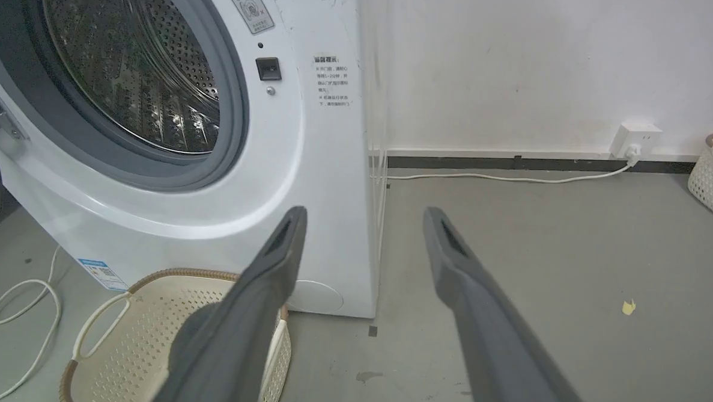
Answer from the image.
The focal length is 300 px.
Prompt: Checking: how far is point (507,327) from my camera right now (centimeters)? Round it.
Response: Roughly 7 cm

Prompt: From the camera's point of view, which is nearer: point (425,282) or the socket at (634,134)?
Response: Point (425,282)

Prompt: Would you say point (547,296) sits under 40 cm away from the camera? Yes or no?
Response: No

